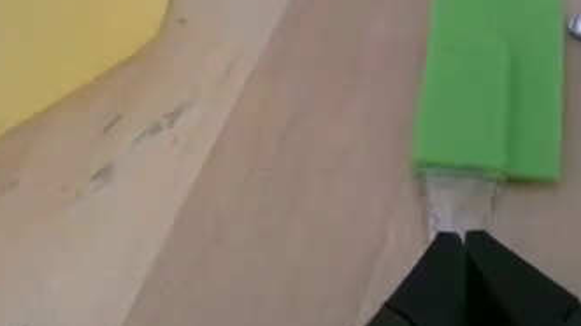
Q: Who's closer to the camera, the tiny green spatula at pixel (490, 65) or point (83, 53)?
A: The nearer to the camera, of the tiny green spatula at pixel (490, 65) and point (83, 53), is the tiny green spatula at pixel (490, 65).
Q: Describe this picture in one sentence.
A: A black gripper reaches in over a pale wooden surface near a green spatula with a clear handle, with part of a yellow object in the upper left corner.
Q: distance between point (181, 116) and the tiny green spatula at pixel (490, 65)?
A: As the crow flies, point (181, 116) to the tiny green spatula at pixel (490, 65) is 0.069 metres.
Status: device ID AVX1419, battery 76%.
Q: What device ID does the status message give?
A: The device ID is AVX1419.
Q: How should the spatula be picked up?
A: Grip it gently but firmly by its handle and lift it slowly.
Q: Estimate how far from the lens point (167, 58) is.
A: The distance from the camera to point (167, 58) is 0.142 metres.
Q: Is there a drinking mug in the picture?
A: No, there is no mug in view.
